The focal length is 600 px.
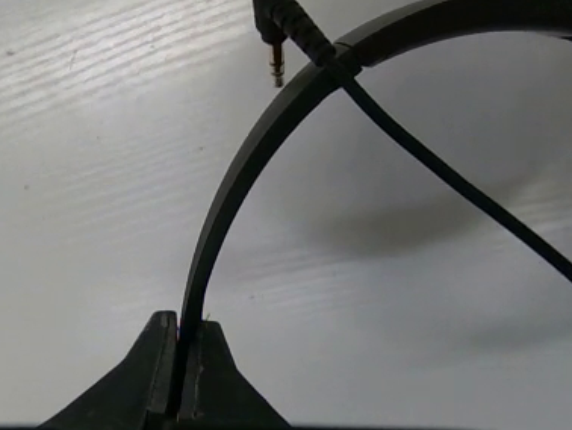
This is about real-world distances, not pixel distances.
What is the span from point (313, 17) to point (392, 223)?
0.088m

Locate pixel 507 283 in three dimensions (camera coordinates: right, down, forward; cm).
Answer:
(9.4, 3.0, 26.6)

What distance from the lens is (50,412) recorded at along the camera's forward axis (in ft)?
0.950

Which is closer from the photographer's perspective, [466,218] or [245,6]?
[245,6]

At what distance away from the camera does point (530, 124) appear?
0.794 ft

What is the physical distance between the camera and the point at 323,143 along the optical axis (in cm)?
24.3

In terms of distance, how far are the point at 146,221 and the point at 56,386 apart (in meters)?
0.105

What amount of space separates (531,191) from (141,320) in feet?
0.577

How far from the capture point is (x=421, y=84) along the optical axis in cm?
23.6

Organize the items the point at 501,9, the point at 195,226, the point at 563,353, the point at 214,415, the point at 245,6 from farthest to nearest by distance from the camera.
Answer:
1. the point at 563,353
2. the point at 195,226
3. the point at 245,6
4. the point at 501,9
5. the point at 214,415

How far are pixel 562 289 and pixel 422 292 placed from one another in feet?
0.190

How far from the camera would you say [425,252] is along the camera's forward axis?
10.24 inches

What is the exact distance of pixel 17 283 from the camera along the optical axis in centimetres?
26.3

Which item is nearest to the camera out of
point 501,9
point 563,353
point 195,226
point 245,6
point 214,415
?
point 214,415

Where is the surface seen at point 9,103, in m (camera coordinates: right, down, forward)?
(-0.113, -0.046, 0.235)

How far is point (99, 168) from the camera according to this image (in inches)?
9.65

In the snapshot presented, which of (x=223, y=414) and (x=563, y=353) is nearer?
(x=223, y=414)

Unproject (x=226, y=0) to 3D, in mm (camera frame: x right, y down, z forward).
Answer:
(-23, -79, 224)

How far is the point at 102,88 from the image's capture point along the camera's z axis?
0.234 metres

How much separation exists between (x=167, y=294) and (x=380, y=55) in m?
0.182

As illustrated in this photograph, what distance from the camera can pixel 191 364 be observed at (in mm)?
107

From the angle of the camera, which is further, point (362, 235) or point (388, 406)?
point (388, 406)

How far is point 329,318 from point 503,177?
0.093 m
